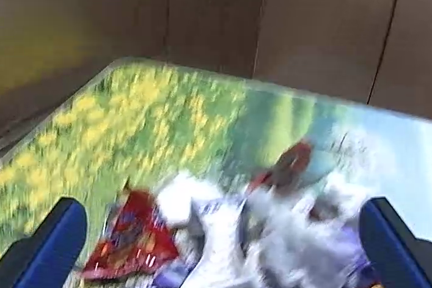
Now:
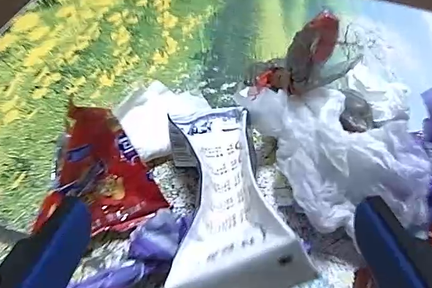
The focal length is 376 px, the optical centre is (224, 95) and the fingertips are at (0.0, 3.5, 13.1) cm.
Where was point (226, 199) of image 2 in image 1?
[219, 255]
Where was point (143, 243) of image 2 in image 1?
[162, 278]
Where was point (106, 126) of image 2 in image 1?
[148, 201]
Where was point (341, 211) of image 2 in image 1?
[298, 274]
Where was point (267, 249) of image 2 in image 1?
[235, 283]
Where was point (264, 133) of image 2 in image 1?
[256, 217]
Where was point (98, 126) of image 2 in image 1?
[142, 201]
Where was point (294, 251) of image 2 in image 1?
[251, 286]
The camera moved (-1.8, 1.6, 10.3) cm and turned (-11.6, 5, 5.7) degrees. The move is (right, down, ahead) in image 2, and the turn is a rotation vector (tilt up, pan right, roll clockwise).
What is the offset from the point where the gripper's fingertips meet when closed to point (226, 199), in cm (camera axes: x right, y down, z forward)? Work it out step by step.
Same point in image 1: (219, 255)
Lens distortion: noticeable, but triangulation still works here
With the camera's turn undone = (219, 255) rotated by (11.6, -5, -5.7) degrees = (199, 173)
Parallax in x = 199 - 226 = -27 px
Pixels from centre = 199 - 224 = -25 px
Depth = (focal length · move right - pixels from centre · move ahead) / parallax = (376 · (-1.8) - (-25) · 10.3) / (-27) = (-676.8 - (-257.5)) / (-27) = -419.3 / (-27) = 15.5 cm
Right of the camera = (x - centre x) · depth / focal length = (226 - 224) · 15.5 / 376 = 0.1 cm
Down from the camera = (y - centre y) · depth / focal length = (199 - 95) · 15.5 / 376 = 4.3 cm
Offset = (right, down, depth) - fingertips = (0.1, 4.3, 15.5) - (0.0, 3.5, 13.1) = (0.1, 0.8, 2.4) cm
Between the fingers? no
